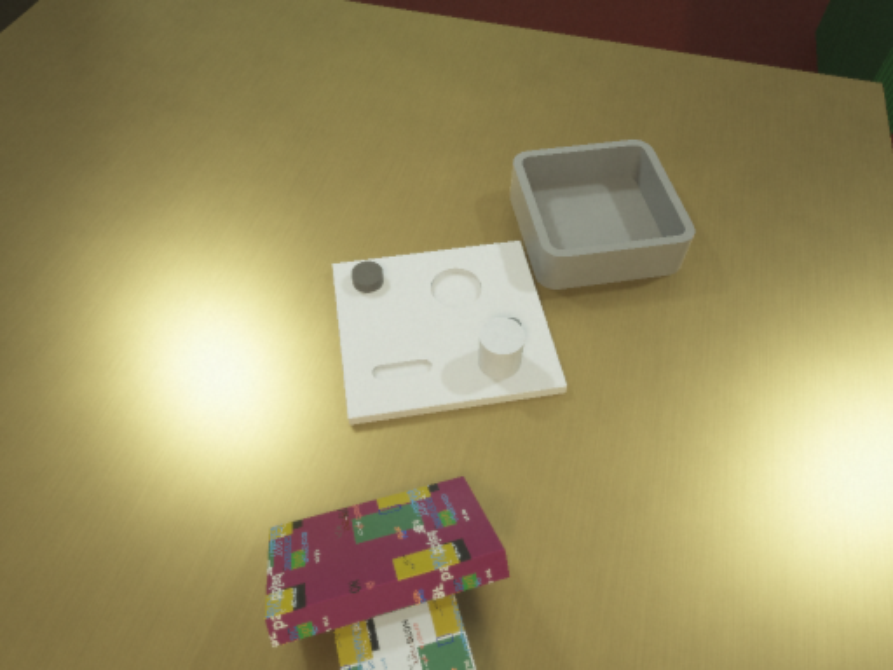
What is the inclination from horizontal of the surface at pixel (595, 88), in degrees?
Approximately 0 degrees
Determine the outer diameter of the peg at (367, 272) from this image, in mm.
Approximately 25 mm
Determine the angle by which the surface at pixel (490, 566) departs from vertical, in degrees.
Approximately 39 degrees
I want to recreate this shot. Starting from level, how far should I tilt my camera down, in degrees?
Approximately 54 degrees
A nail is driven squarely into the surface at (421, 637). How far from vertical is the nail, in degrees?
Approximately 0 degrees
